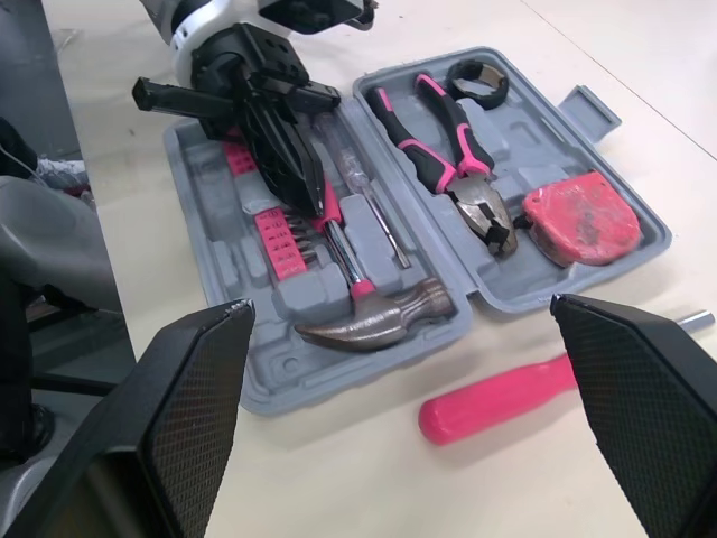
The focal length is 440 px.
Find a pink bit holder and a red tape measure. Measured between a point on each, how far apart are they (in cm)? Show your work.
Pink bit holder: pixel (279, 241), depth ≈ 23.8 cm
Red tape measure: pixel (582, 220), depth ≈ 24.6 cm
Gap in the image plane ≈ 16.8 cm
Depth gap = 24.6 − 23.8 = 0.8 cm
Total distance = √(gap in the image plane² + depth gap²) = √(16.8² + 0.8²) = 16.8 cm
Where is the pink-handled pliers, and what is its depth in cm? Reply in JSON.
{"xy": [473, 150], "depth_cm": 27.4}
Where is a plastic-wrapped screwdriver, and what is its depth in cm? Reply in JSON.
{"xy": [365, 201], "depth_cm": 25.8}
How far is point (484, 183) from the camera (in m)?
0.264
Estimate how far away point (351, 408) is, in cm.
21.1
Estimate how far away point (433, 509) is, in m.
0.191
